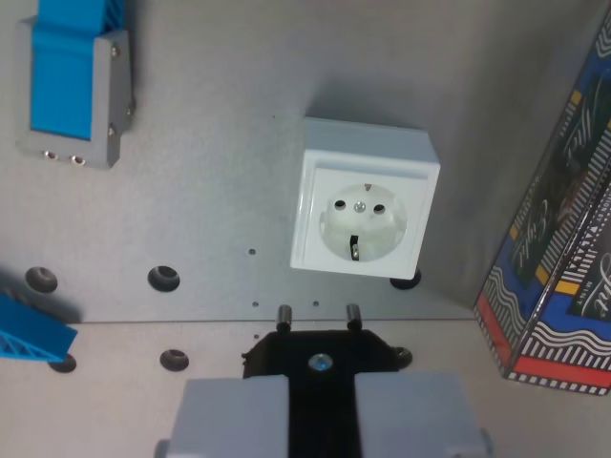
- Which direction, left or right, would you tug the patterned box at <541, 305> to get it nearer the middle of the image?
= left
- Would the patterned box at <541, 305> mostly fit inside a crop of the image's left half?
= no
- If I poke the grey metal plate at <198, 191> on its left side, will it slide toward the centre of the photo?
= yes
